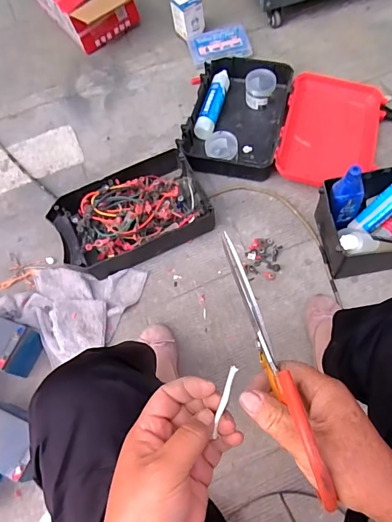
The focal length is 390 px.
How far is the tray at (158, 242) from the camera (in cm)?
97.6
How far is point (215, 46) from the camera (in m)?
1.172
